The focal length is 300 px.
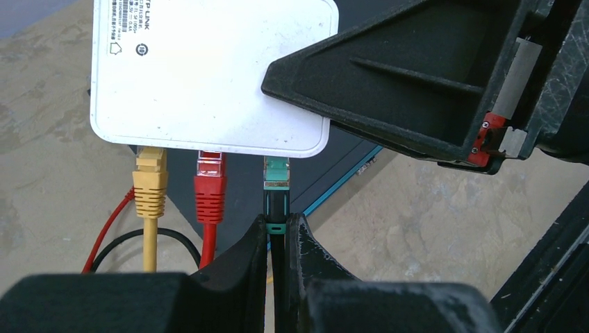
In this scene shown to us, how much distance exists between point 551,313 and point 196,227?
1.318 feet

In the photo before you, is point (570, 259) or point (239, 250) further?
point (570, 259)

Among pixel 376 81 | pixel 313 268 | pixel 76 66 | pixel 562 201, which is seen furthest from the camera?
pixel 76 66

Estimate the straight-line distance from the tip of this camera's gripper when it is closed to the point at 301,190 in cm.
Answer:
17.8

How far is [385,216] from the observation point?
36.4cm

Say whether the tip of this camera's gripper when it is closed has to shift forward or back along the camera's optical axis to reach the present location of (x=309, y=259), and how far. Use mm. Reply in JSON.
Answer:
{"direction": "back", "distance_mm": 62}

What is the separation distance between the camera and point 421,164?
388mm

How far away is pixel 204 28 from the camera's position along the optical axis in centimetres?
11.6

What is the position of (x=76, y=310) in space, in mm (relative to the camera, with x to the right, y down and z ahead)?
(-23, 15, 31)

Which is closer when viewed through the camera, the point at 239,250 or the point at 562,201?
the point at 239,250

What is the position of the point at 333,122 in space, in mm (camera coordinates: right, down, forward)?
(17, -22, 143)

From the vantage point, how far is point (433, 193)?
0.375 m

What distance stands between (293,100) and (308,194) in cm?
21.6

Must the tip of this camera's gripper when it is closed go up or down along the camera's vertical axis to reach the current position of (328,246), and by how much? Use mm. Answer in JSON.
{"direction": "down", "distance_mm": 67}

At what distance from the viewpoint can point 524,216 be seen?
0.369 meters

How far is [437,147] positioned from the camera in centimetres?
10.2

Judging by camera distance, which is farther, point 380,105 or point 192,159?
point 192,159

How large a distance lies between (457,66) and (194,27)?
101 mm

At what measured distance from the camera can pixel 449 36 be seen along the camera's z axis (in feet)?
0.358

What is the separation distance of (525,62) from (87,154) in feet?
1.465

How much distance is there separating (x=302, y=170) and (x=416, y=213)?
6.05 inches

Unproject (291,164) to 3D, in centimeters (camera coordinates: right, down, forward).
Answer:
(-0.9, -0.6, 33.6)

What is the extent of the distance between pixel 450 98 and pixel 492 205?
13.04 inches

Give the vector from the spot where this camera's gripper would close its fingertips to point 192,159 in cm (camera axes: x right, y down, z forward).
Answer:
(-11.2, -3.5, 18.7)

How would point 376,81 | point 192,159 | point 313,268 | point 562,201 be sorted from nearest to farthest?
point 313,268 < point 376,81 < point 192,159 < point 562,201

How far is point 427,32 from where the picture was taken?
11.0 centimetres

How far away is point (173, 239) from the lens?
34.7 cm
